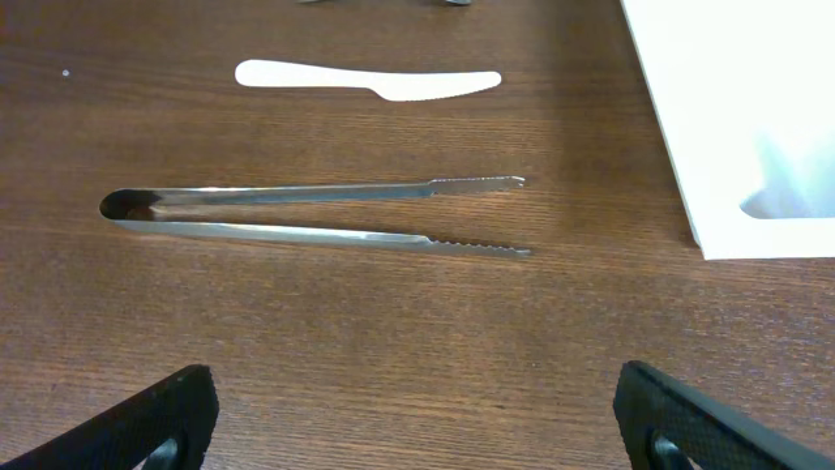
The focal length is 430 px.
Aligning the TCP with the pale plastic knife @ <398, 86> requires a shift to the left.
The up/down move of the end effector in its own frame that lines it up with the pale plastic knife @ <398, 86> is 39 mm up.
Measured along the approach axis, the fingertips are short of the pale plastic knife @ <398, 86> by 211 mm.
